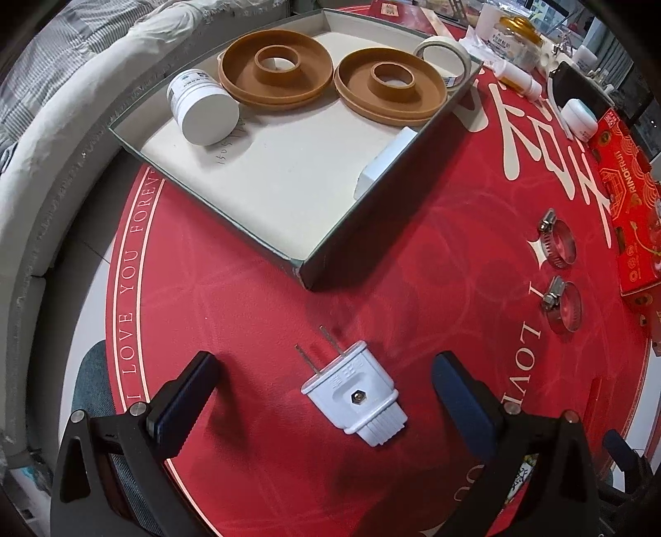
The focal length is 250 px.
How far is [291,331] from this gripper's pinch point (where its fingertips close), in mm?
25

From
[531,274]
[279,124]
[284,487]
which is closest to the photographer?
[284,487]

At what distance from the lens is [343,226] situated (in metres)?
0.095

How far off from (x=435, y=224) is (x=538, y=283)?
0.082 metres

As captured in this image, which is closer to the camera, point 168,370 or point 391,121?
point 168,370

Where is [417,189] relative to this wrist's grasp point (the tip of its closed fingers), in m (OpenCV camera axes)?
(0.055, -0.089, 0.003)

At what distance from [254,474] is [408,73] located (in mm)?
267

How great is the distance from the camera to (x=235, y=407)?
0.104m

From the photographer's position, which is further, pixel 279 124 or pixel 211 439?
pixel 279 124

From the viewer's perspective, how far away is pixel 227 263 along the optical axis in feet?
0.402

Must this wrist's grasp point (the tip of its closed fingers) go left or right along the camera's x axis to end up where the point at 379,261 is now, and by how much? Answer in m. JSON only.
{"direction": "right", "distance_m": 0.027}

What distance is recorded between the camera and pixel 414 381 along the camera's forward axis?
10.7cm

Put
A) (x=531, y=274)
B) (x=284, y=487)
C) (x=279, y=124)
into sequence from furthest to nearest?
(x=279, y=124)
(x=531, y=274)
(x=284, y=487)

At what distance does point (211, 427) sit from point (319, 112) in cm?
19.9

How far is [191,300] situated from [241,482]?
98 mm

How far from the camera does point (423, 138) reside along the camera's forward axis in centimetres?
11.9

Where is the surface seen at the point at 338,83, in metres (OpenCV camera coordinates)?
(0.010, -0.137, 0.135)

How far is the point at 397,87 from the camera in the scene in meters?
0.128

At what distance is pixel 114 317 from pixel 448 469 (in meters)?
0.209

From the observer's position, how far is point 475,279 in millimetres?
120

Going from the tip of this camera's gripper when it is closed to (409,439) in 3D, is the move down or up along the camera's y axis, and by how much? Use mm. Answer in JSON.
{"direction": "down", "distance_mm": 40}

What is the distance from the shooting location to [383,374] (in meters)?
0.103

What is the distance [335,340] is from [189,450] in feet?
0.321

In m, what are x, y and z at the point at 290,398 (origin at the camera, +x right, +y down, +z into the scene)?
(-0.015, 0.053, 0.106)

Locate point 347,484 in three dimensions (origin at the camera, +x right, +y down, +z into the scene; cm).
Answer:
(1.1, 9.8, 9.4)

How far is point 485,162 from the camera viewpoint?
14.2 centimetres

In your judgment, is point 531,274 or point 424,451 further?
point 531,274
